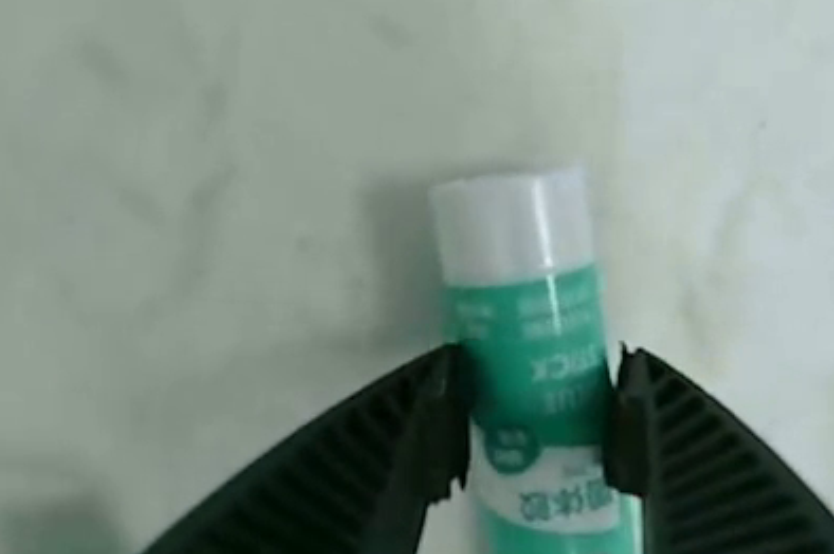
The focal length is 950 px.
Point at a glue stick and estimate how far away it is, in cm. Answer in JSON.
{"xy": [515, 235], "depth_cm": 12.7}
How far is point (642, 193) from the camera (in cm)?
16.0
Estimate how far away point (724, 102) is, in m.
0.16
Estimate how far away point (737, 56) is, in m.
0.16
